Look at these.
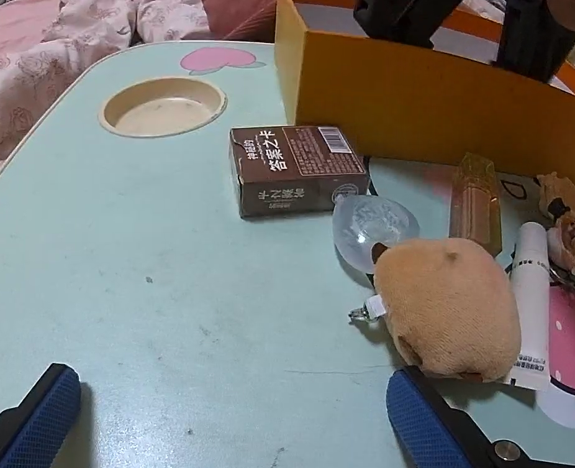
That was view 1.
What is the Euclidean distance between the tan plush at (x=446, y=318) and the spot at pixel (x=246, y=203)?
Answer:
89 mm
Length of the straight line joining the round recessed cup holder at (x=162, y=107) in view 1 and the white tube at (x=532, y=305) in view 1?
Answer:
226 mm
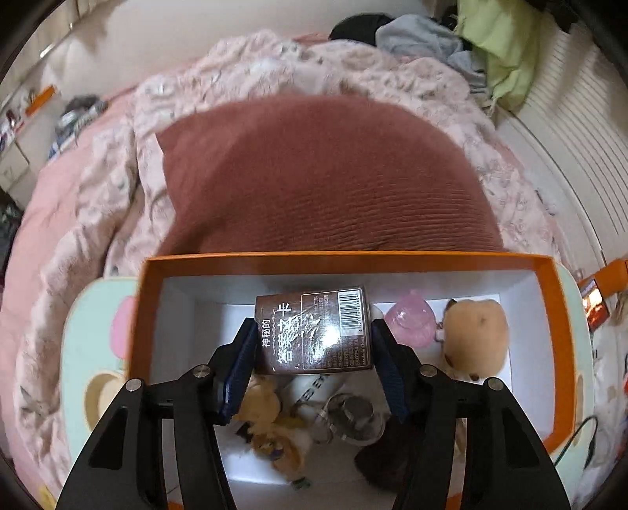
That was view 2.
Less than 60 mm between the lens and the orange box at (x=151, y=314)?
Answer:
no
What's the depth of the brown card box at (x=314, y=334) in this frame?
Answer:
105 mm
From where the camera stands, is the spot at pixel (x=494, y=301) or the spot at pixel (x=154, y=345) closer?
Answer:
the spot at pixel (x=154, y=345)
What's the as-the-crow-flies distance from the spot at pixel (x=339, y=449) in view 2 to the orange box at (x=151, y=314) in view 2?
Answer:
127 mm
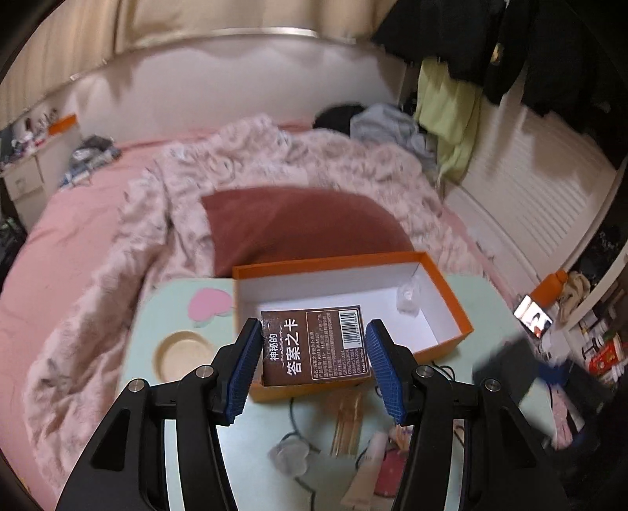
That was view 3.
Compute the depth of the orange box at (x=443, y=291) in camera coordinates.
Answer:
266 mm
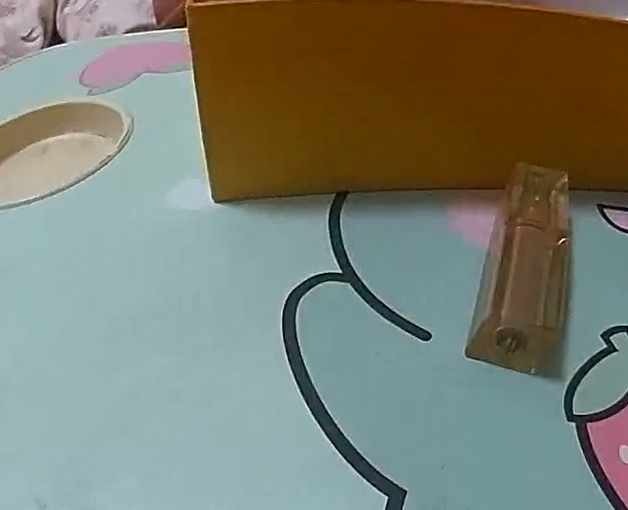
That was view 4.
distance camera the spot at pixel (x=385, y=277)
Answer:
164 mm
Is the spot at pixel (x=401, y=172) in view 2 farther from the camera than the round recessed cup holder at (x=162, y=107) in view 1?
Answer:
no
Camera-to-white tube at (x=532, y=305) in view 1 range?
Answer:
129 mm
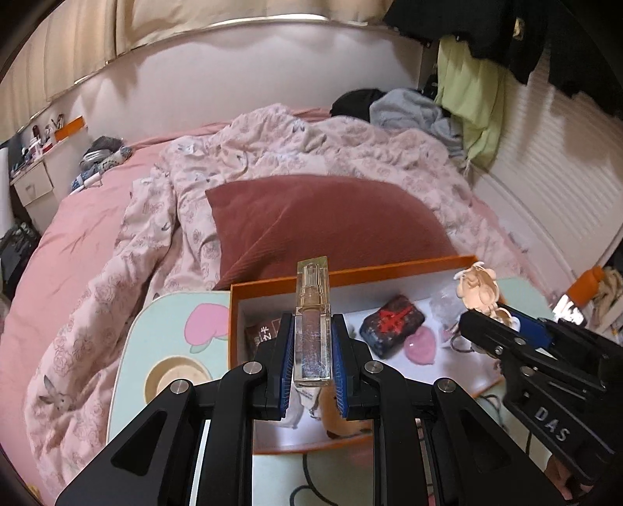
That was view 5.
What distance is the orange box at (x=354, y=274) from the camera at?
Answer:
196 mm
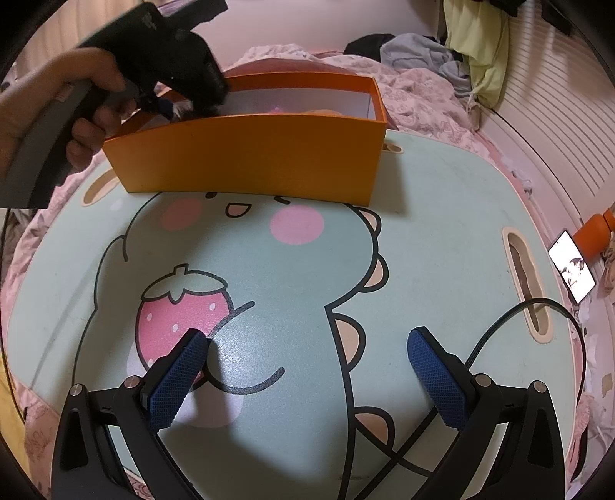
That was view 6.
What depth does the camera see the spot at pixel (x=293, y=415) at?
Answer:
92 mm
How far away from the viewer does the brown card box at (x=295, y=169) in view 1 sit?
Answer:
154 mm
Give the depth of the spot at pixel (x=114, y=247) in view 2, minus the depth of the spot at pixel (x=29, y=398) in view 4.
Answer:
160 mm
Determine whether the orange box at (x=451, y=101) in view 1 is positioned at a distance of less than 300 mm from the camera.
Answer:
yes
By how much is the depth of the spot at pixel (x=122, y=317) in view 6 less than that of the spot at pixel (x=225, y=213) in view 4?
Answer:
68 mm
